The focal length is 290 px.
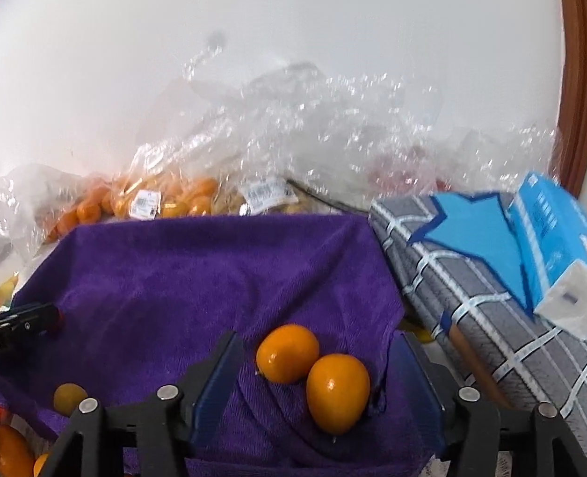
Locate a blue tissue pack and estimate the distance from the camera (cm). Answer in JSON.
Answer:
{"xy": [561, 249], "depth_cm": 13.1}

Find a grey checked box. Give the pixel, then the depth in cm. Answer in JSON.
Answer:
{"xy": [547, 347], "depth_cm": 11.5}

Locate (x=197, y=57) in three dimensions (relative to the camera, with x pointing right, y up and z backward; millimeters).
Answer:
(-137, 252, -327)

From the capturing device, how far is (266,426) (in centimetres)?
12.6

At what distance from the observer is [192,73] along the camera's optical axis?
0.337 m

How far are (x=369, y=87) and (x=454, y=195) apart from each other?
0.620 ft

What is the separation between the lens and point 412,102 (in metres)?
0.339

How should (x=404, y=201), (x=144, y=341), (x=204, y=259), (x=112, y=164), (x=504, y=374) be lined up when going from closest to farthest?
(x=504, y=374) < (x=144, y=341) < (x=404, y=201) < (x=204, y=259) < (x=112, y=164)

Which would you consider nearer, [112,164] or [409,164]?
[409,164]

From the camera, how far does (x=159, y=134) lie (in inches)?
14.60

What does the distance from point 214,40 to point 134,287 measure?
326 millimetres

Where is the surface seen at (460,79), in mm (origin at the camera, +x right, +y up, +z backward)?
(230, 234, -314)

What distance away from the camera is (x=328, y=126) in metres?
0.334

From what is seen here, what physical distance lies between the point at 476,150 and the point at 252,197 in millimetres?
314

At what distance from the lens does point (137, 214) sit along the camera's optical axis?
0.328 meters

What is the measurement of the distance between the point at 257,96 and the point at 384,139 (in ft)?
0.564

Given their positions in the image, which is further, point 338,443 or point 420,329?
point 420,329

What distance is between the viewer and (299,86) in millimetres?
334

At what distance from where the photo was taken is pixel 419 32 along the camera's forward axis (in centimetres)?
28.9
